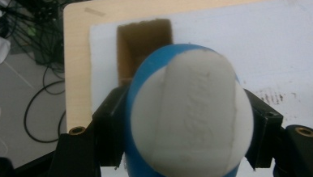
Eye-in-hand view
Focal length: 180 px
The bottle at <188, 124> and the carton at <143, 46>: which one is nearer to the camera?
=> bottle
Checking: how far is the spot at pixel <27, 137> from my camera right now in m? Just the number.
=> 1.227
What depth does the camera see the spot at pixel <9, 149> at in m? Just the number.
=> 1.228
How far away does the spot at pixel <260, 61> sit from the point where this was shot in m? Just the number.
=> 0.443
What's the depth to the spot at pixel <220, 50> in m? Just the number.
=> 0.458
camera to the spot at pixel <292, 37> distance pls
Use m. Just the number.
=> 0.443
